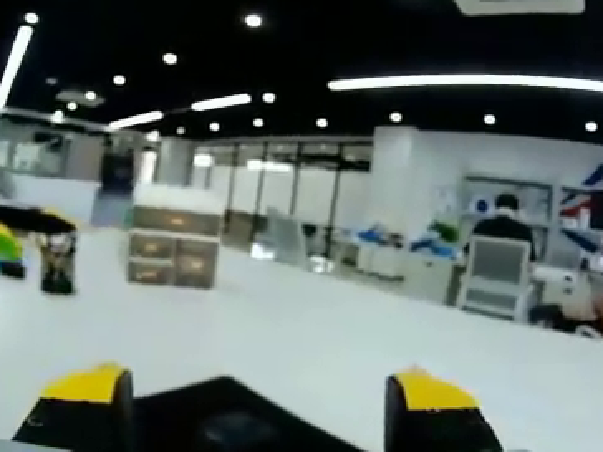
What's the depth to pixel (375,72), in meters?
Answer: The depth is 3.98 metres.
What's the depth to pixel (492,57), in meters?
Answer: The depth is 2.96 metres.
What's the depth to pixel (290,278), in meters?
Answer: The depth is 1.20 metres.
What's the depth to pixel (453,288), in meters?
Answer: The depth is 2.66 metres.
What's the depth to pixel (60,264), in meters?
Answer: The depth is 0.62 metres.
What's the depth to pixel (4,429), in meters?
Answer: The depth is 0.21 metres.
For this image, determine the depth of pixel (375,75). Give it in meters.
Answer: 4.03 metres.
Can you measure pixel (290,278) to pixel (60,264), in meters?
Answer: About 0.75 metres apart.
